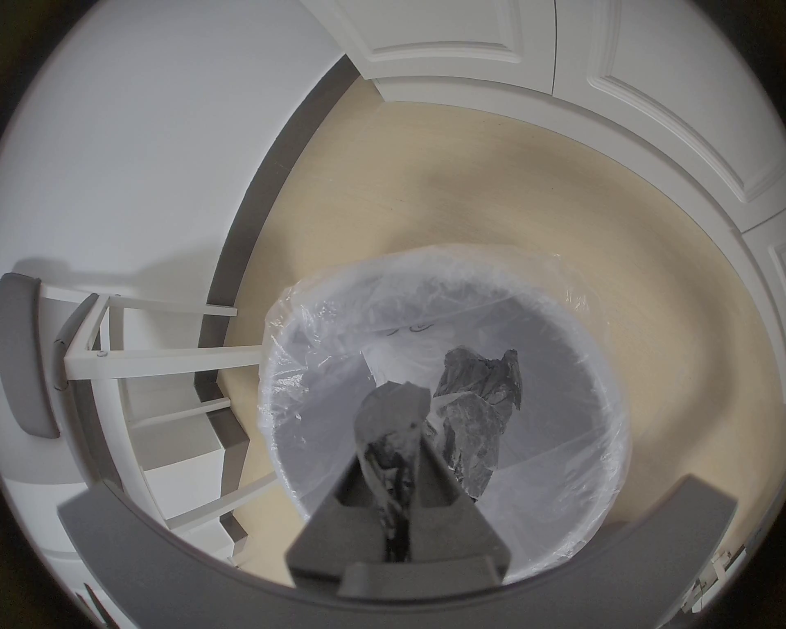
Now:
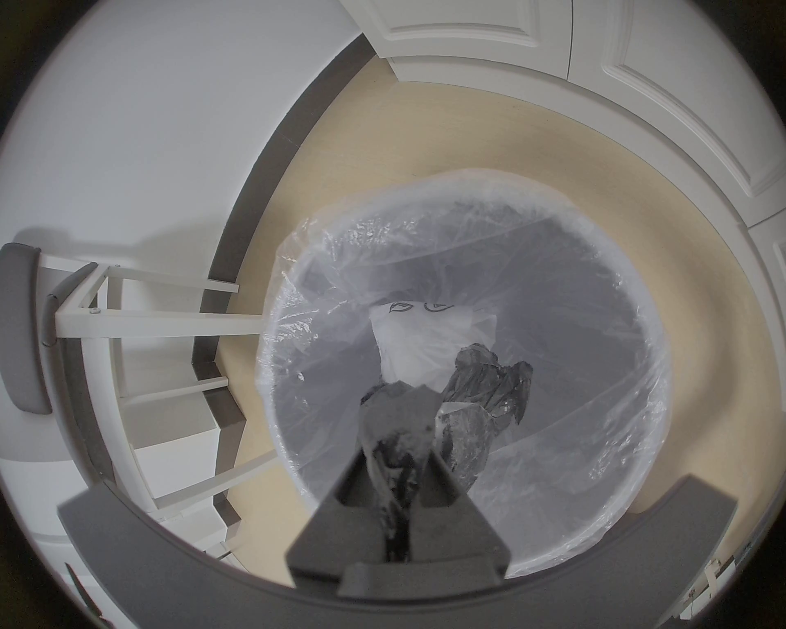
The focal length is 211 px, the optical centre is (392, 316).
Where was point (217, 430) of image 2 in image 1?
[222, 451]
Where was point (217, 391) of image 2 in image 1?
[220, 411]
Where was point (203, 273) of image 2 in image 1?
[201, 298]
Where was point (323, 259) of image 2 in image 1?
[306, 328]
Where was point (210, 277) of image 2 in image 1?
[209, 302]
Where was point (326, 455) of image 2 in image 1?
[324, 485]
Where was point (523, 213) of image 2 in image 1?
[485, 292]
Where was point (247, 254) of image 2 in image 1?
[244, 279]
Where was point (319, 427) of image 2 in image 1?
[316, 461]
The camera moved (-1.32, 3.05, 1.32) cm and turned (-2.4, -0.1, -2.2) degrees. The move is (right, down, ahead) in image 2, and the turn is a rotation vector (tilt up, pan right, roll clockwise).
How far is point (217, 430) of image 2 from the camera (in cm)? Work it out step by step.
Same point in image 1: (222, 451)
Lens distortion: too large to triangulate
Estimated depth ≈ 47.6 cm
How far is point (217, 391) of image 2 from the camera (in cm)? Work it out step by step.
Same point in image 1: (220, 411)
Lens distortion: too large to triangulate
Estimated depth ≈ 56.8 cm
